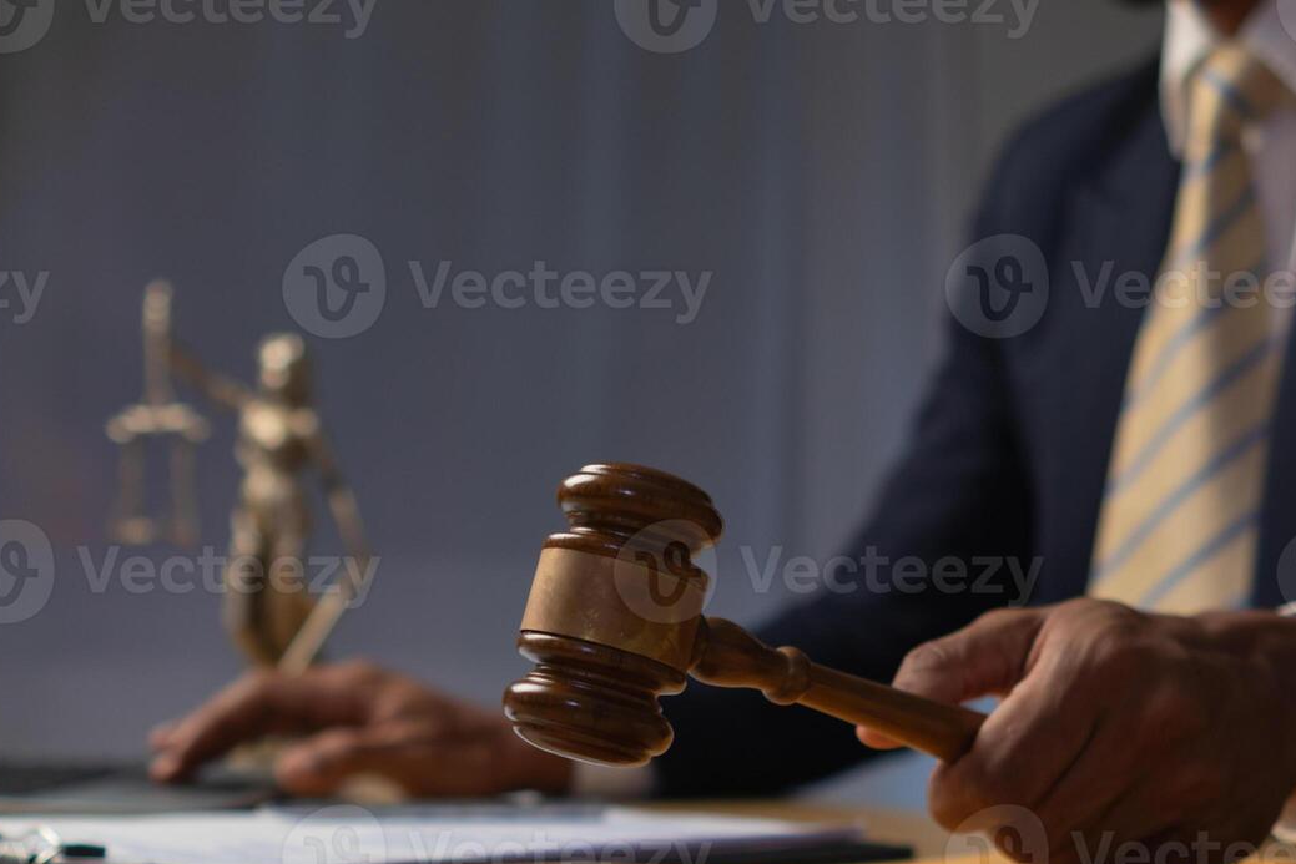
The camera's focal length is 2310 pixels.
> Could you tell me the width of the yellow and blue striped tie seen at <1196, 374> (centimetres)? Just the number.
7
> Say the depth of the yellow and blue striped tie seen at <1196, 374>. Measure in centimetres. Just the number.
104
